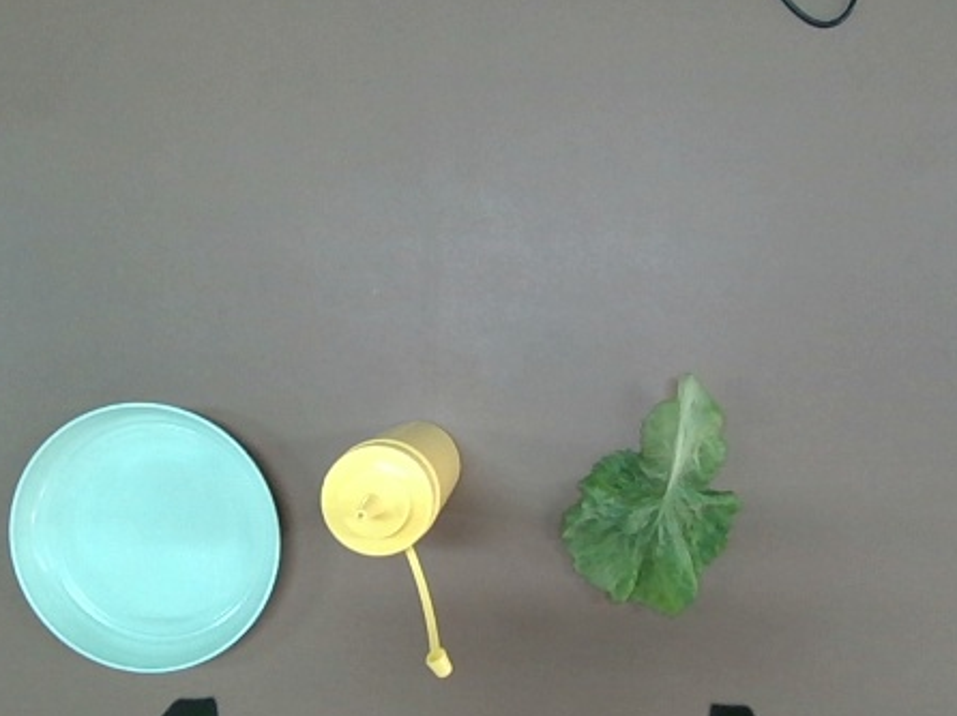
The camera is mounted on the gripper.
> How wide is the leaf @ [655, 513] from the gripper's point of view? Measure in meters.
~0.138 m
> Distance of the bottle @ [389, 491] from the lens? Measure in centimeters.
~44.4 cm
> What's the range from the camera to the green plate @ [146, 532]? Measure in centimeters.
~61.3 cm
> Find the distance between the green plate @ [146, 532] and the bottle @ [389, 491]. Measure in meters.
~0.272 m
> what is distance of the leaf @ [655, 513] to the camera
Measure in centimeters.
~59.3 cm
